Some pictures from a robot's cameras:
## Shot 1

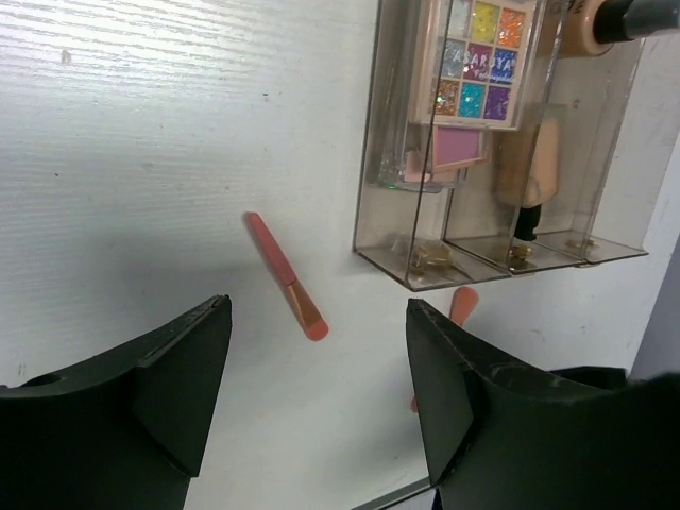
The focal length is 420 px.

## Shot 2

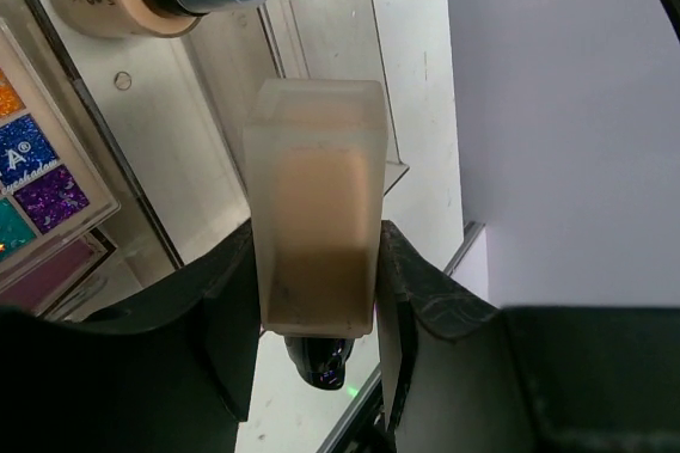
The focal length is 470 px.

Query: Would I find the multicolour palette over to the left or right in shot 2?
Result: left
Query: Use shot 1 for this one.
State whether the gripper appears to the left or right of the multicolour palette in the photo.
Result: left
